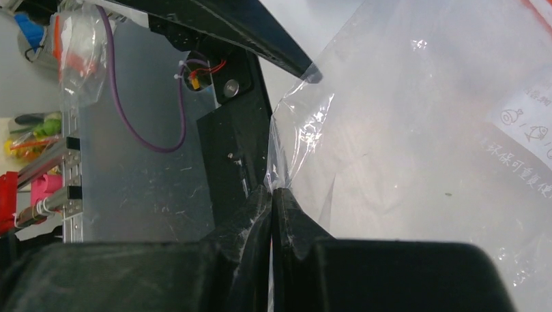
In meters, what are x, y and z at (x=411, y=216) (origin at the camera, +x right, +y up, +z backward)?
(0.145, -0.065, -0.313)

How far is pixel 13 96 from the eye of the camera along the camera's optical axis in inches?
62.32

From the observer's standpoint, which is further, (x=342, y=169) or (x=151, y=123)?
(x=151, y=123)

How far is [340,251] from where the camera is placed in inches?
1.30

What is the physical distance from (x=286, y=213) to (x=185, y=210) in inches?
16.60

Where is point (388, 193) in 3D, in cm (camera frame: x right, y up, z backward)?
(12.6, -4.2, -32.8)

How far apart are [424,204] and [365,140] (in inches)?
3.70

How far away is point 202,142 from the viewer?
1.603ft

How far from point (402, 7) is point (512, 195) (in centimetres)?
23.6

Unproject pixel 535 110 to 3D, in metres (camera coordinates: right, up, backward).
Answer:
(0.244, 0.043, -0.271)

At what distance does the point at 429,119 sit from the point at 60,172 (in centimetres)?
83.9

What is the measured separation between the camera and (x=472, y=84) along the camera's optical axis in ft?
0.98

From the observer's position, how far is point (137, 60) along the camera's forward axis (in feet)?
2.05

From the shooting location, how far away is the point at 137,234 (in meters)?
0.54

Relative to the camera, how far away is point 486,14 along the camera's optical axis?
0.30 metres

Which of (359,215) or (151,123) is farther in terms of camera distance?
(151,123)

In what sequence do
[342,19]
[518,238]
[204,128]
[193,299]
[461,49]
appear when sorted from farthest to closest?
[204,128]
[342,19]
[461,49]
[518,238]
[193,299]

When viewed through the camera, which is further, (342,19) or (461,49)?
(342,19)

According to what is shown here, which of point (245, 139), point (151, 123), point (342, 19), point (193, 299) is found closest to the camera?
point (193, 299)

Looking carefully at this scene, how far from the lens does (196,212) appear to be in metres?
0.47

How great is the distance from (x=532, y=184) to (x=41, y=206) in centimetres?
92.5

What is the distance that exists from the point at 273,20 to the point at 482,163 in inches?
9.93

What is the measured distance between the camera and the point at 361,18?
369mm
